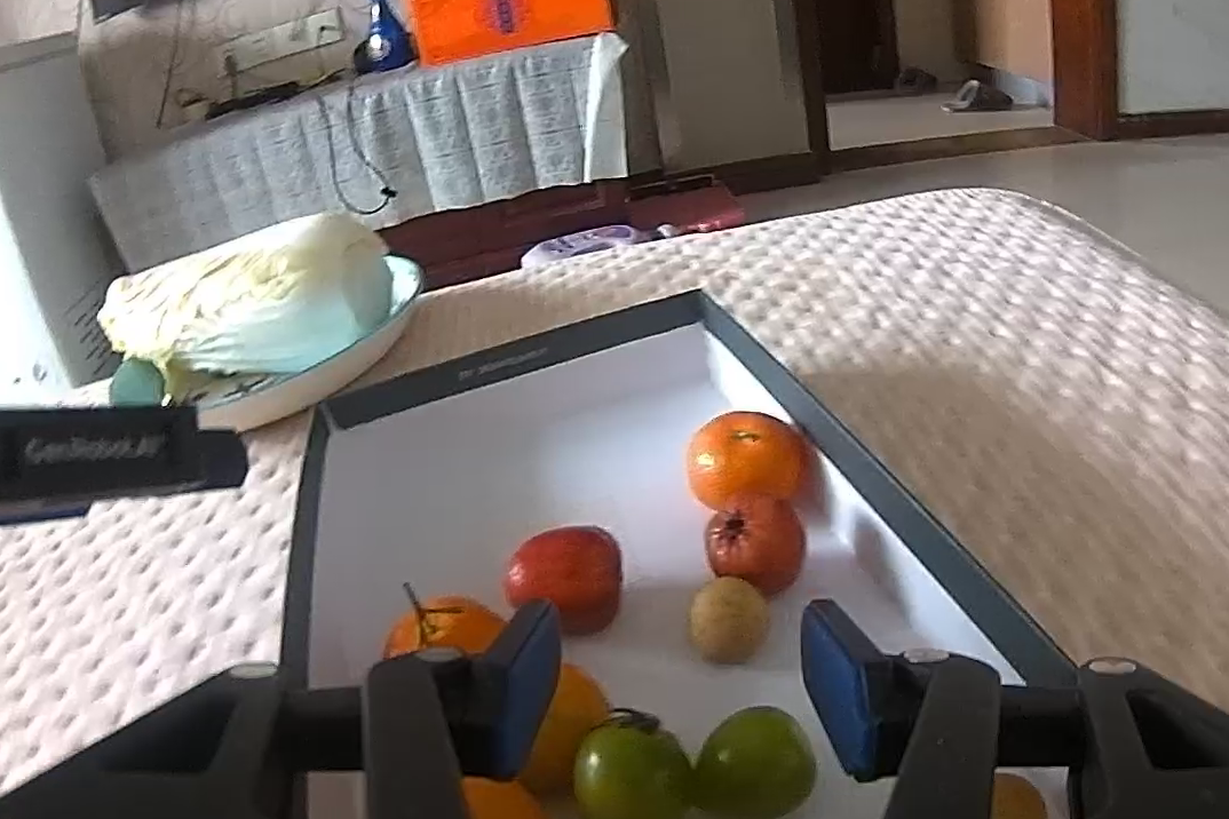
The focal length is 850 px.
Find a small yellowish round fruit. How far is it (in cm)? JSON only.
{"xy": [727, 619], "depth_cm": 23.2}
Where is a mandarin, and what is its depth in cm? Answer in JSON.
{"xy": [744, 456], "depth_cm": 27.5}
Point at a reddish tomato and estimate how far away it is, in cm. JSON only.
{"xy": [755, 543], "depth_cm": 24.2}
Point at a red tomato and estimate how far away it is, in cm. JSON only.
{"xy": [564, 572], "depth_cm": 23.7}
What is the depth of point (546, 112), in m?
1.660
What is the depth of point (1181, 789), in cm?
5.9
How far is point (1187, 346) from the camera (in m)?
0.343
